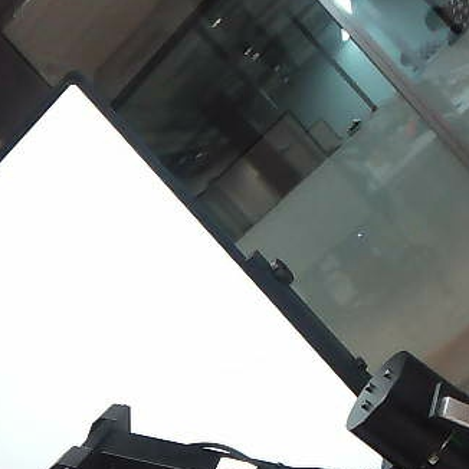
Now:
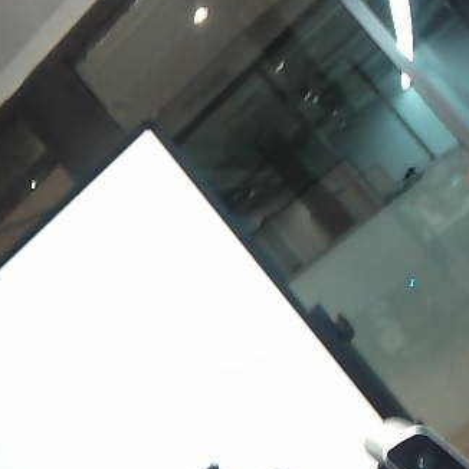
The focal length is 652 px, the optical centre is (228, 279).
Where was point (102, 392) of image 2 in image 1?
[50, 357]
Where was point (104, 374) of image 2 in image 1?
[50, 339]
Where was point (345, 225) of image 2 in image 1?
[292, 181]
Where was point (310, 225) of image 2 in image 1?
[257, 183]
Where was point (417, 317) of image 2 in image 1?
[366, 268]
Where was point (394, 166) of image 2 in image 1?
[338, 119]
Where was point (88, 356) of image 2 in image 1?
[33, 321]
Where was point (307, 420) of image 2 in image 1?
[256, 369]
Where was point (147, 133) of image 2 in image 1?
[72, 89]
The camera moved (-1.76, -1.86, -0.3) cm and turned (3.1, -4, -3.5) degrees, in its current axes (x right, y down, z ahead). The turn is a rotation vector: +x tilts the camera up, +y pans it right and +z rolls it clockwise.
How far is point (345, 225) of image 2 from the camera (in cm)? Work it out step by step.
Match in image 1: (292, 181)
Lens distortion: small
Without the rotation = (292, 181) rotated by (-3.1, 4, 3.5) degrees = (343, 222)
Parallax in y = 222 - 225 = -3 px, too small to triangulate
Estimated depth ≈ 293.2 cm
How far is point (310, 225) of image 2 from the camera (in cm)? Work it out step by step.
Match in image 1: (257, 183)
Lens distortion: small
Without the rotation = (257, 183) rotated by (-3.1, 4, 3.5) degrees = (307, 222)
Parallax in x = 307 - 310 = -3 px, too small to triangulate
Estimated depth ≈ 298.7 cm
